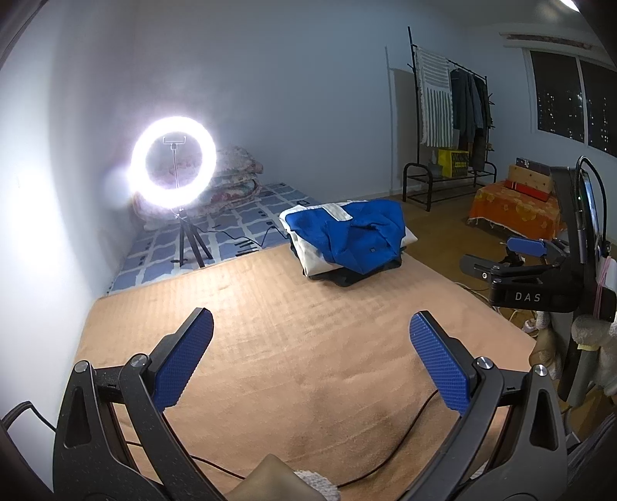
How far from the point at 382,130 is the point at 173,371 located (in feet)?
7.857

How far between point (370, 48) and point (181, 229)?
7.317ft

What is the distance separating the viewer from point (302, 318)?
1.586 ft

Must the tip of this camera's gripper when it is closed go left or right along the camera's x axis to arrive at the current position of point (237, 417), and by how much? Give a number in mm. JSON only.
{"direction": "left", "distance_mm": 103}

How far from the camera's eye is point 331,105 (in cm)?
168.9

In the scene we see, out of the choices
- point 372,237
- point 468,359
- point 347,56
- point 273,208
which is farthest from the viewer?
point 347,56

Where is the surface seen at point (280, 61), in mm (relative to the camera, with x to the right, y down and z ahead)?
(-188, -1333, 1354)

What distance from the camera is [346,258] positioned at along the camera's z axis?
0.549 metres

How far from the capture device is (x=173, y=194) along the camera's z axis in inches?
24.18

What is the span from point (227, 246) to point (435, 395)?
791mm

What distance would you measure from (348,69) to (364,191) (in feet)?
3.791

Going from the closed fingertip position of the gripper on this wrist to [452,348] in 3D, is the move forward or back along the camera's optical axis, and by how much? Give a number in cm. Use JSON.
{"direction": "back", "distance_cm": 5.5}

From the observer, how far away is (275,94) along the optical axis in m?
1.447

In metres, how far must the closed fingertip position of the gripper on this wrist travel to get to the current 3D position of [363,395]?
0.275

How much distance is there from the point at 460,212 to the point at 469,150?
934 millimetres

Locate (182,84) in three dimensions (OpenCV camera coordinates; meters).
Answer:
(-0.797, -1.025, 1.120)

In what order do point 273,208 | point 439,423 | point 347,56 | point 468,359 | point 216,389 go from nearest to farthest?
point 468,359, point 439,423, point 216,389, point 273,208, point 347,56

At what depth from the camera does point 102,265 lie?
25.07 inches

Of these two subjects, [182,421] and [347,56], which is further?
[347,56]

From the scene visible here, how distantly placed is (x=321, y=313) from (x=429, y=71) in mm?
2254

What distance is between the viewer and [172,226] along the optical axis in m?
1.088

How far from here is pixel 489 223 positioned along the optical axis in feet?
5.126

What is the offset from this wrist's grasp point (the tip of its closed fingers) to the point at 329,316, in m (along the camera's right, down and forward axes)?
(0.047, 0.117, 0.355)

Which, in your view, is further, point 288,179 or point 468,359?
point 288,179

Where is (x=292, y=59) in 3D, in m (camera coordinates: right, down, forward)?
(-0.110, -1.375, 1.383)

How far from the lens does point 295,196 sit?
4.477ft

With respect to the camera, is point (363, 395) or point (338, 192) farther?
point (338, 192)
